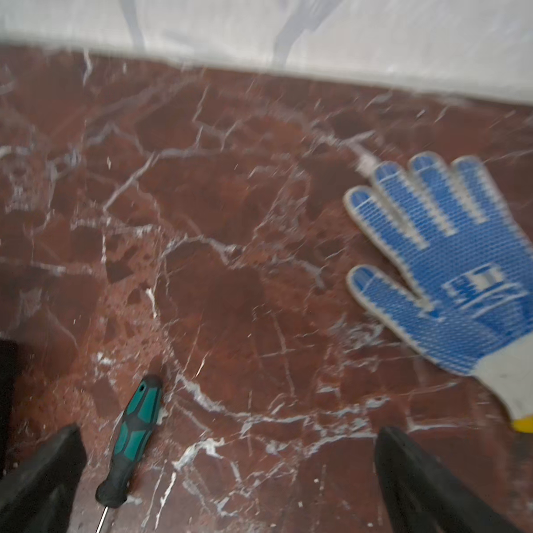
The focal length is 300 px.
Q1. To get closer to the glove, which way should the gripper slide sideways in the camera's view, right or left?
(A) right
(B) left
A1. (A) right

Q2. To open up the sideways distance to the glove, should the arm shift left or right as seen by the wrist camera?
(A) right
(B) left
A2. (B) left

